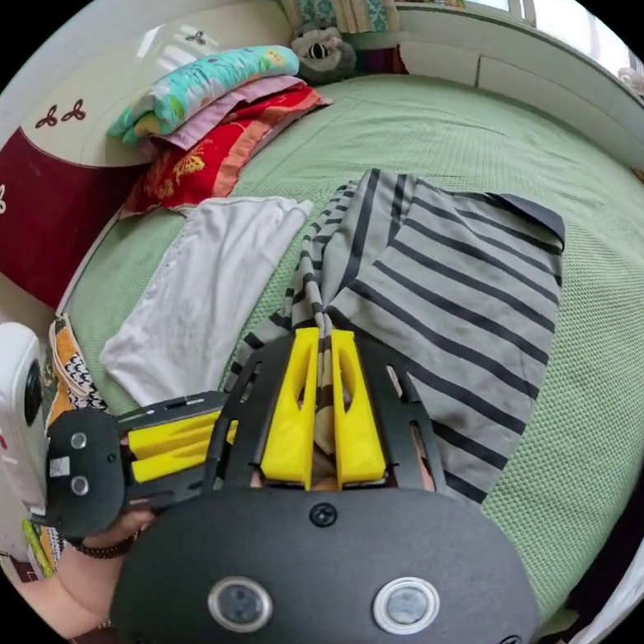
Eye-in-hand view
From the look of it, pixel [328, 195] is 0.30 m from the camera.
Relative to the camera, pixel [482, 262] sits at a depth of 0.18 m.
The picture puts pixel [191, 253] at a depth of 0.31 m.
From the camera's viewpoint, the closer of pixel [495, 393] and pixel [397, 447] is pixel [397, 447].
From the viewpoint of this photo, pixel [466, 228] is 0.19 m away.
